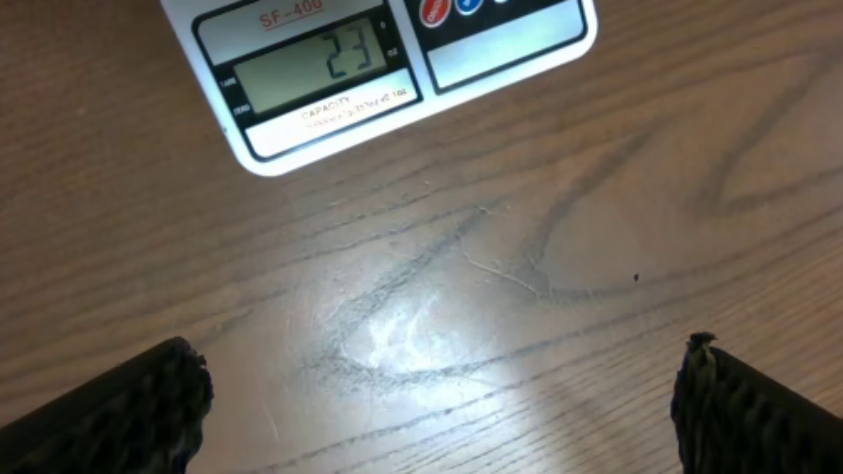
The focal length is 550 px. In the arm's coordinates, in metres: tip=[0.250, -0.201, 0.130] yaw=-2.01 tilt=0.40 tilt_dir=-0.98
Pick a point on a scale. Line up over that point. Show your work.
Scale: pixel (483, 0)
Going straight down, the gripper lands at: (374, 229)
Offset right in the picture: about 0.040 m
Offset up in the picture: about 0.092 m
Picture right, in the arm's axes = (cos(yaw), sin(yaw)) = (cos(-2.01), sin(-2.01)) = (-0.425, -0.905)
Picture up, in the arm's axes = (-sin(yaw), cos(yaw)) = (0.905, -0.425)
Move = offset right * picture right + offset up * picture up = 0.040 * (-0.425, -0.905) + 0.092 * (0.905, -0.425) = (0.066, -0.075) m
Goal = tip + move = (0.250, -0.201) + (0.066, -0.075) = (0.316, -0.276) m
Length of the move = sqrt(0.066^2 + (-0.075)^2) = 0.100 m
Lined up before moving (within 0.02 m)? 0.100 >= 0.02, so no
